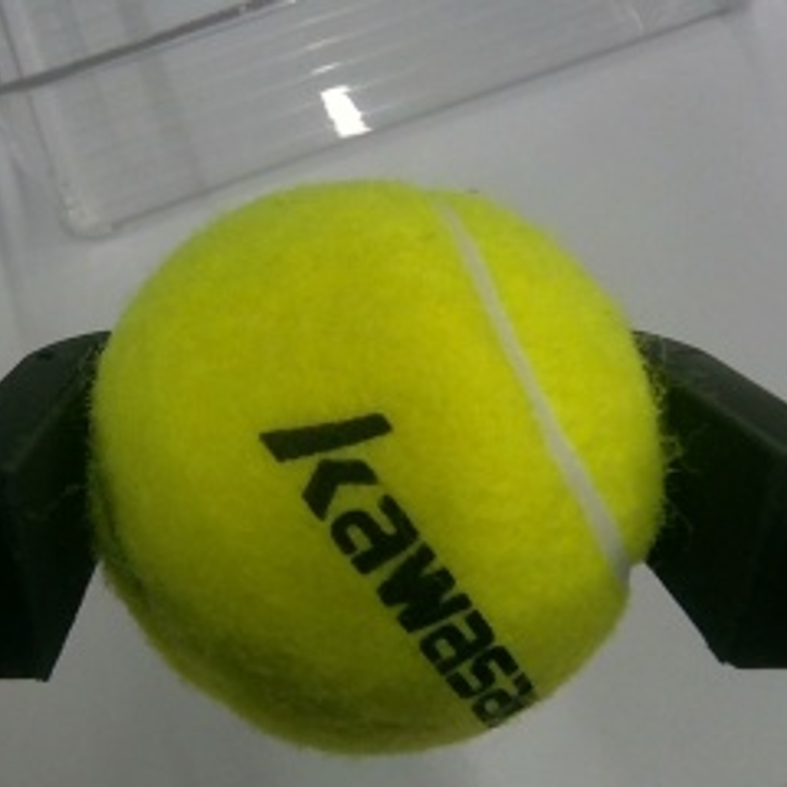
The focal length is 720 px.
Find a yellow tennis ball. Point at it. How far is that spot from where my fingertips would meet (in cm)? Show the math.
Where the fingertips would meet: at (363, 434), depth ≈ 11.2 cm
Yellow tennis ball: at (378, 467), depth ≈ 6.4 cm
Forward = object depth - fingertip depth = 6.4 - 11.2 = -4.8 cm
Right of the fingertips ≈ -0.2 cm
Down from the fingertips ≈ 0.0 cm
Distance = √(forward² + right² + down²) = √((-4.8)² + (-0.2)² + 0.0²) = 4.8 cm
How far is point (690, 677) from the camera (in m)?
0.199
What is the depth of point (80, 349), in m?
0.096
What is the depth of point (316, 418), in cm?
6.5
